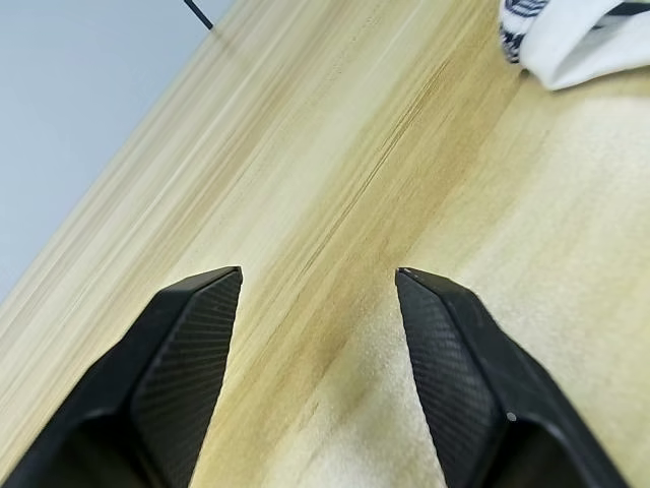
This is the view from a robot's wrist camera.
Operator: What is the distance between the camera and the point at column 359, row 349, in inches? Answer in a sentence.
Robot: The range from the camera to the point at column 359, row 349 is 4.8 in.
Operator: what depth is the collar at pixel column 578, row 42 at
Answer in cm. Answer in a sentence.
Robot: The range from the camera to the collar at pixel column 578, row 42 is 12.0 cm.
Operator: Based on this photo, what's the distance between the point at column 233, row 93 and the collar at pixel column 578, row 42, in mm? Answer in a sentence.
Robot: Measured point to point, the point at column 233, row 93 and the collar at pixel column 578, row 42 are 318 mm apart.
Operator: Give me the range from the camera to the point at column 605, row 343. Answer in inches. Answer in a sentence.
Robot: The distance between the lens and the point at column 605, row 343 is 3.4 in.
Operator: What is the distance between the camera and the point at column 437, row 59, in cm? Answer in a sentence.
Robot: Looking through the camera, the point at column 437, row 59 is about 18.4 cm away.
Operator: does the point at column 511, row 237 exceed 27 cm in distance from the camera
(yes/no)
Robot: no
